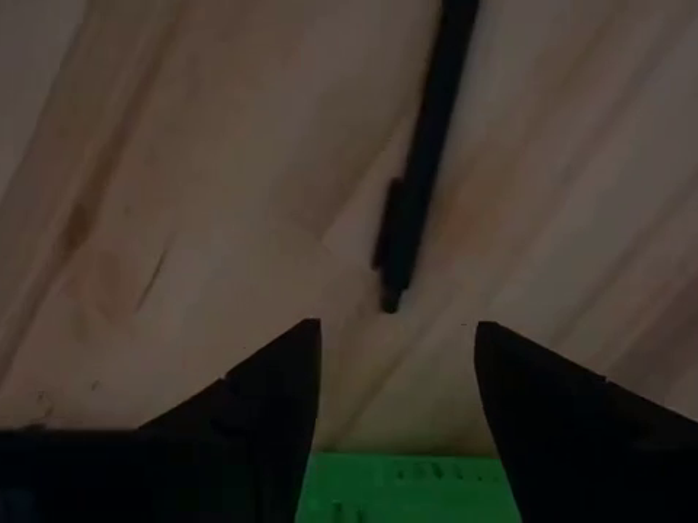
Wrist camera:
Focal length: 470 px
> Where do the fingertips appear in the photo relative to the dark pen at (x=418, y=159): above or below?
below
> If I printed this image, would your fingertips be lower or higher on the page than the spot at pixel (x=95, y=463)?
higher
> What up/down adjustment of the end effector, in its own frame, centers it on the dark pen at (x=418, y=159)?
37 millimetres up
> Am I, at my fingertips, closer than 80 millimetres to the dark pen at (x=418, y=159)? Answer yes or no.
yes
